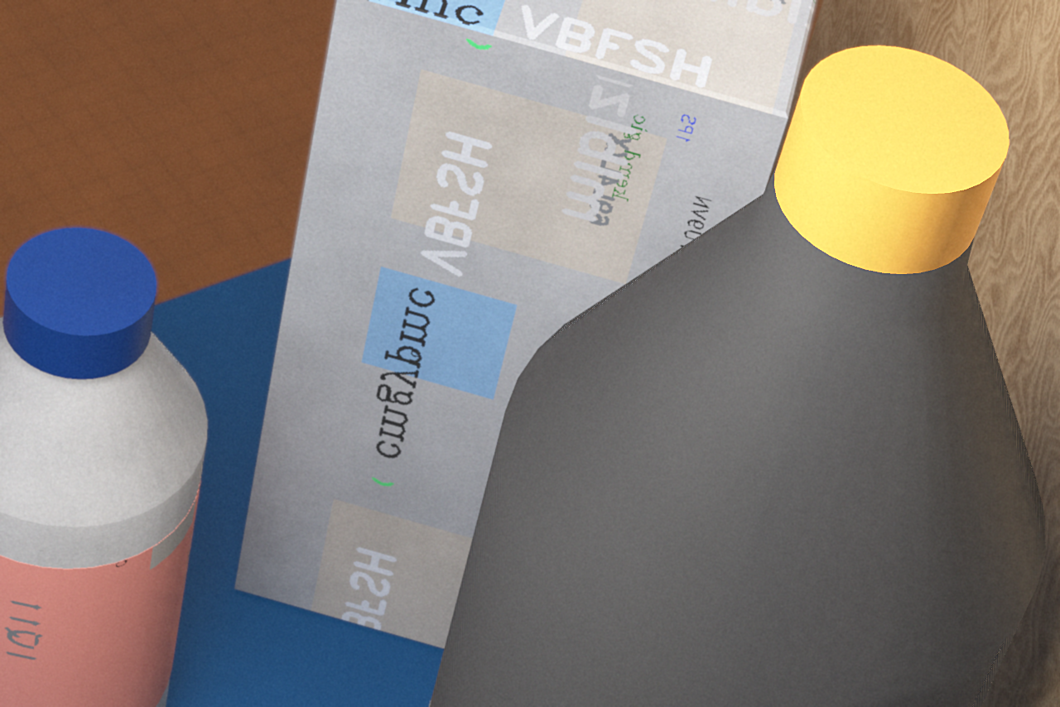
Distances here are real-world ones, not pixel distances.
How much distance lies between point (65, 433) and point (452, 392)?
97mm

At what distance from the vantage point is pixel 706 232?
0.476 metres

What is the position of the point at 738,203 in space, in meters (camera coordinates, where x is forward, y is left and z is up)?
(0.637, -0.042, 0.030)

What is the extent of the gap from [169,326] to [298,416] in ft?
0.370

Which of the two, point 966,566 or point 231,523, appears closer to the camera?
point 966,566

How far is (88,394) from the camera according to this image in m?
0.633

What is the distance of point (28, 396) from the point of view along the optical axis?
2.077ft

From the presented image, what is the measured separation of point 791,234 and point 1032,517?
74 mm

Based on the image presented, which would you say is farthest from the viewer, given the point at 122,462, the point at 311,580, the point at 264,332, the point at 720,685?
the point at 264,332

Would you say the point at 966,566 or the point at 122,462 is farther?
the point at 122,462

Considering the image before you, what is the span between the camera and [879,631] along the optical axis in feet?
1.525

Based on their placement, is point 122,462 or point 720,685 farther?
point 122,462

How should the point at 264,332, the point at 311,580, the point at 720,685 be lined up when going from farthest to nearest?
the point at 264,332
the point at 311,580
the point at 720,685

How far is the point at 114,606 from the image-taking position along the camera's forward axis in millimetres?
665

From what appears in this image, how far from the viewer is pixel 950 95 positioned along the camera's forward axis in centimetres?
44.5

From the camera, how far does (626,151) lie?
633 millimetres

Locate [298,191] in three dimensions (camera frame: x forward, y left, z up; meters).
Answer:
(2.074, 0.153, 0.107)

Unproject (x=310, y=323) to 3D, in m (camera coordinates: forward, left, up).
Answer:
(0.688, 0.048, 0.007)

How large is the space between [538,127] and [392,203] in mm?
41

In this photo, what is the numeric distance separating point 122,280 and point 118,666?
0.098 meters

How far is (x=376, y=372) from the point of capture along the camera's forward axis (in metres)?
0.694

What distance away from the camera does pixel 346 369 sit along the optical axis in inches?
27.38

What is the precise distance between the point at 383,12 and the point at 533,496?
0.171 meters
